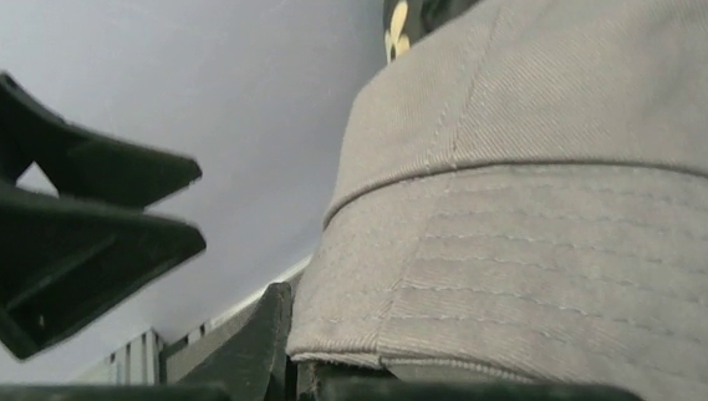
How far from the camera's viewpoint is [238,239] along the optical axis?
0.799 m

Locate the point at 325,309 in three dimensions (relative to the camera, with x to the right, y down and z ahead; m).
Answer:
(-0.006, 0.021, 0.102)

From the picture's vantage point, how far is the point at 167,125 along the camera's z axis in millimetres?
700

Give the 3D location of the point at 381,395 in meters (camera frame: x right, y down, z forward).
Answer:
(0.002, 0.013, 0.034)

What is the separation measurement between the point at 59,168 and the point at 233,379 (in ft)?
0.837

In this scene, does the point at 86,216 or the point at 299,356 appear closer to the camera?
the point at 299,356

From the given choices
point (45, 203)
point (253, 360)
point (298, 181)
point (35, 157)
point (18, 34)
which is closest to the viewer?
point (253, 360)

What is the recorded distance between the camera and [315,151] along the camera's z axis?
0.786m

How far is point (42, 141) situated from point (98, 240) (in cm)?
11.2

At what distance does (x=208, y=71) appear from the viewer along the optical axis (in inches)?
27.25

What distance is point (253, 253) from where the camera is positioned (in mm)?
817

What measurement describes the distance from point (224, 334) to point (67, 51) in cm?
41.1

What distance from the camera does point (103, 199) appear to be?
0.970ft

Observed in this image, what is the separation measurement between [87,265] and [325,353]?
0.152 metres

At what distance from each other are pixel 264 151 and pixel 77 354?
1.406 ft

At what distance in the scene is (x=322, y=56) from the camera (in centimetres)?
73.6

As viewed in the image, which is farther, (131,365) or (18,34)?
(131,365)

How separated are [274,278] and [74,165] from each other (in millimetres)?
525

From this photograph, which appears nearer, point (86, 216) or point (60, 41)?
point (86, 216)

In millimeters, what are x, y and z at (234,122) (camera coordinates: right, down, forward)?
(-164, -106, 729)

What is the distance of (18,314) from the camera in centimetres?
19.3

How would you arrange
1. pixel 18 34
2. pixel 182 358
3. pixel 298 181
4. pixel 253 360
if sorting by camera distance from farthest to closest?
1. pixel 298 181
2. pixel 182 358
3. pixel 18 34
4. pixel 253 360

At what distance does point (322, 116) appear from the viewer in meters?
0.769
